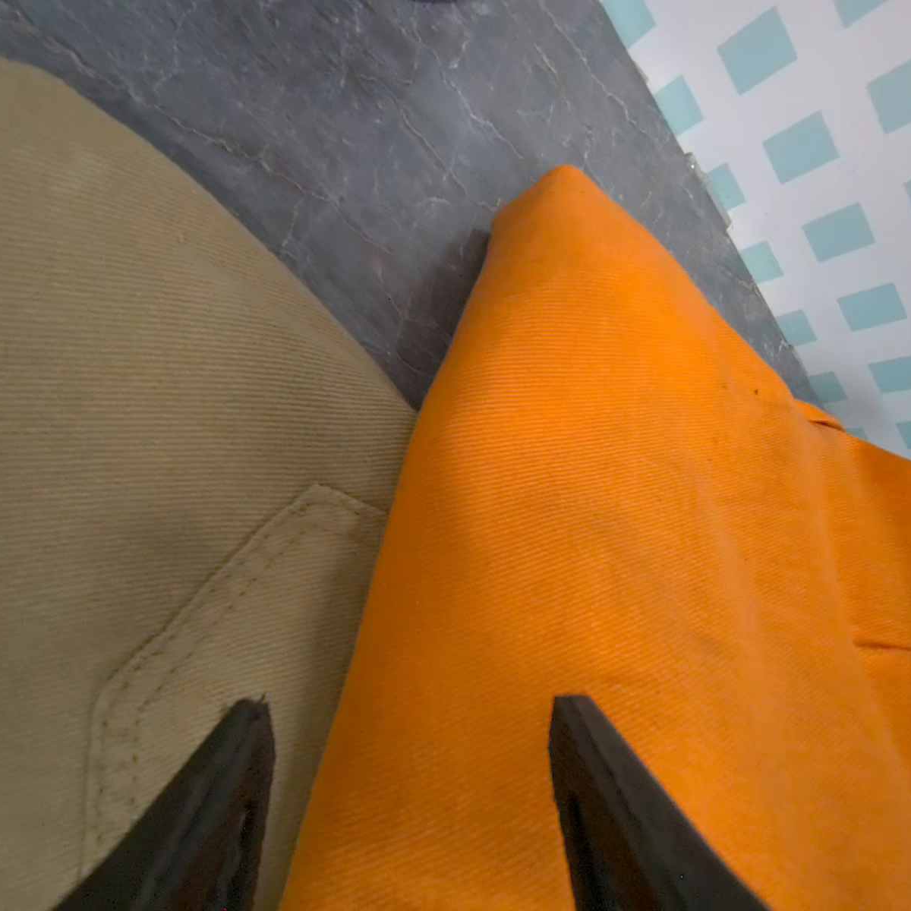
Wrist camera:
To center on the cloth at (840, 628), the arm must translate right.
Along where the gripper points, the separation between its tips and the cloth at (840, 628) is 0.097 metres.
